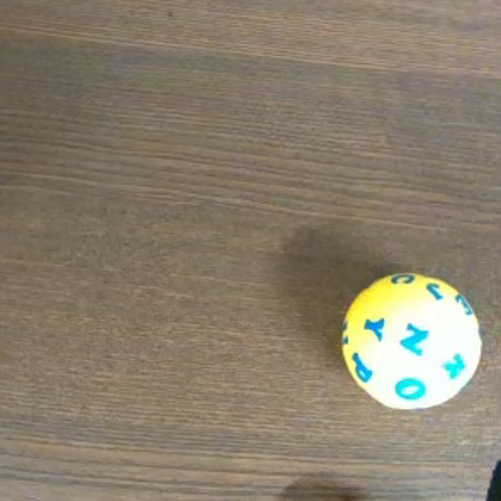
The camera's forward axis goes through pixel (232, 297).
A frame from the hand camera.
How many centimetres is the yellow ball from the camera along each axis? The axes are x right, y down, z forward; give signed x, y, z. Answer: (8.0, 1.9, 24.5)
